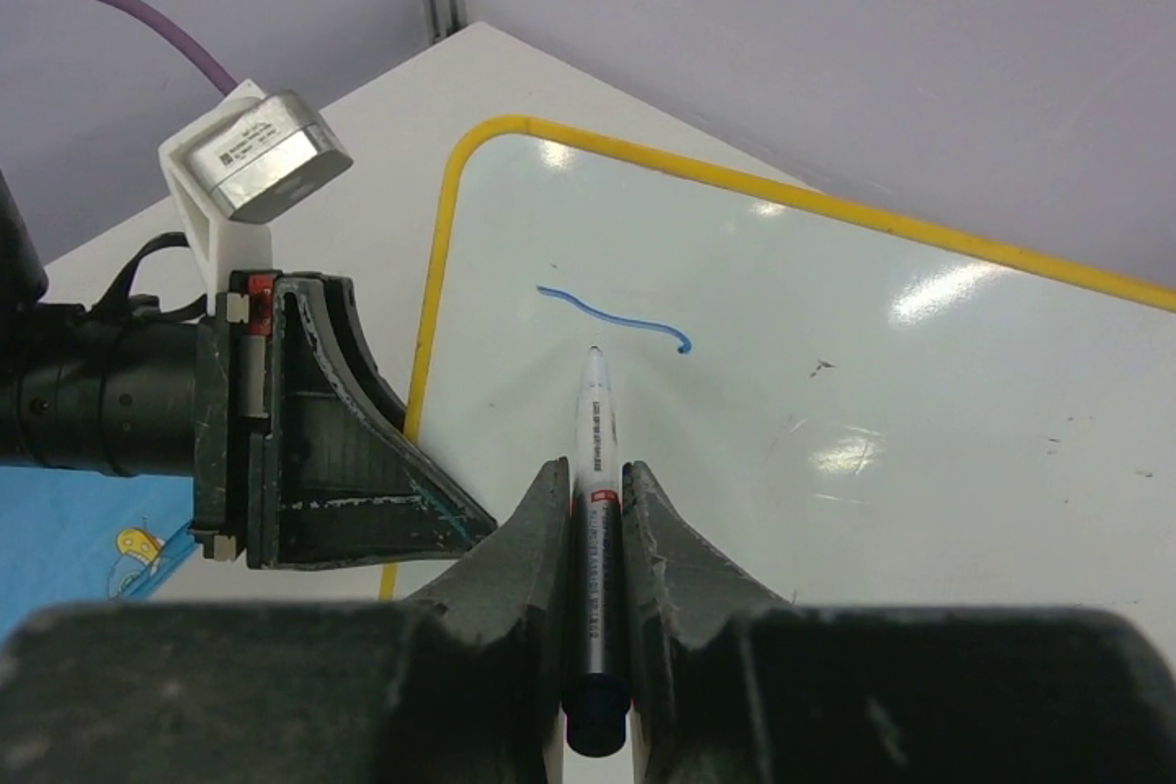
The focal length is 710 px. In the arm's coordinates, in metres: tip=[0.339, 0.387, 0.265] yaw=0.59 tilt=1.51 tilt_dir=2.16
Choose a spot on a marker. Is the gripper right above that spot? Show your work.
Marker: pixel (595, 428)
Where the gripper would land: (598, 473)
Offset right in the image ≈ 0.000 m
Offset up in the image ≈ 0.020 m
Image right, in the arm's axes = (cos(yaw), sin(yaw)) = (cos(0.59), sin(0.59)) = (0.831, 0.556)
Image up, in the arm's axes = (-sin(yaw), cos(yaw)) = (-0.556, 0.831)
Move = offset right × image right + offset up × image up = 0.000 × (0.831, 0.556) + 0.020 × (-0.556, 0.831) = (-0.011, 0.017) m
Goal = tip + move = (0.339, 0.387) + (-0.011, 0.017) = (0.328, 0.404) m
Distance to move = √((-0.011)² + 0.017²) = 0.02025 m
Lined up (within 0.02 m)? 0.02025 ≥ 0.02, so no
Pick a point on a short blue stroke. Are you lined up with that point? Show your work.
Short blue stroke: pixel (610, 316)
Where the gripper would land: (598, 473)
Offset right in the image ≈ 0.005 m
Offset up in the image ≈ 0.082 m
Image right, in the arm's axes = (cos(yaw), sin(yaw)) = (cos(0.59), sin(0.59)) = (0.831, 0.556)
Image up, in the arm's axes = (-sin(yaw), cos(yaw)) = (-0.556, 0.831)
Move = offset right × image right + offset up × image up = 0.005 × (0.831, 0.556) + 0.082 × (-0.556, 0.831) = (-0.041, 0.071) m
Goal = tip + move = (0.339, 0.387) + (-0.041, 0.071) = (0.298, 0.458) m
Distance to move = √((-0.041)² + 0.071²) = 0.082 m
Lined up (within 0.02 m)? 0.082 ≥ 0.02, so no
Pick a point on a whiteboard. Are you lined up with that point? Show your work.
Whiteboard: pixel (930, 425)
Where the gripper would land: (598, 473)
Offset right in the image ≈ 0.097 m
Offset up in the image ≈ 0.037 m
Image right, in the arm's axes = (cos(yaw), sin(yaw)) = (cos(0.59), sin(0.59)) = (0.831, 0.556)
Image up, in the arm's axes = (-sin(yaw), cos(yaw)) = (-0.556, 0.831)
Move = offset right × image right + offset up × image up = 0.097 × (0.831, 0.556) + 0.037 × (-0.556, 0.831) = (0.060, 0.085) m
Goal = tip + move = (0.339, 0.387) + (0.060, 0.085) = (0.399, 0.472) m
Distance to move = √(0.060² + 0.085²) = 0.104 m
Lined up (within 0.02 m)? 0.104 ≥ 0.02, so no
